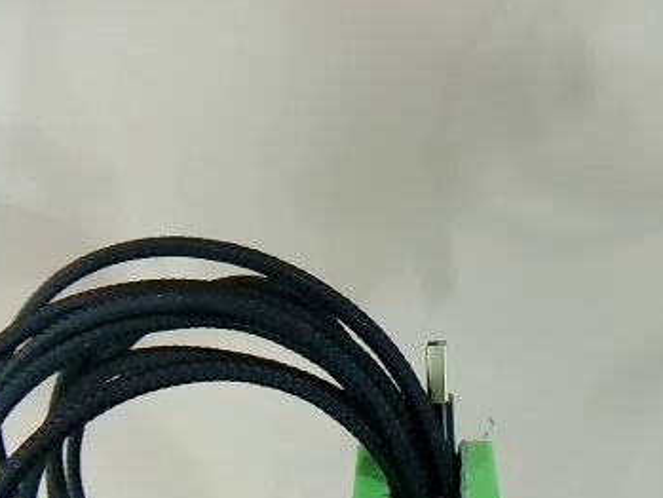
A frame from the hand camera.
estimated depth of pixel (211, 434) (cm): 31.3
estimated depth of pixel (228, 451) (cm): 31.3
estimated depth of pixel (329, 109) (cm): 29.3
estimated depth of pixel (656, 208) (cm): 28.4
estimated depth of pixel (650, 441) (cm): 29.5
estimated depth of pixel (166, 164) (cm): 30.2
